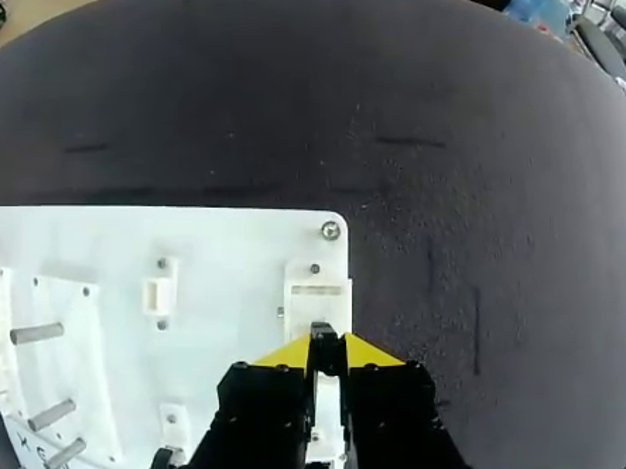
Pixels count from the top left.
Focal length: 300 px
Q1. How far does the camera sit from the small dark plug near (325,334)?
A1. Somewhere near 4.8 in.

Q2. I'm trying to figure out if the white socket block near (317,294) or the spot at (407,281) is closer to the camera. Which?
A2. That would be the white socket block near (317,294).

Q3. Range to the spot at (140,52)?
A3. I'd say 6.5 in.

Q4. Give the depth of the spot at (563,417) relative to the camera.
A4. About 5.8 in from the camera.

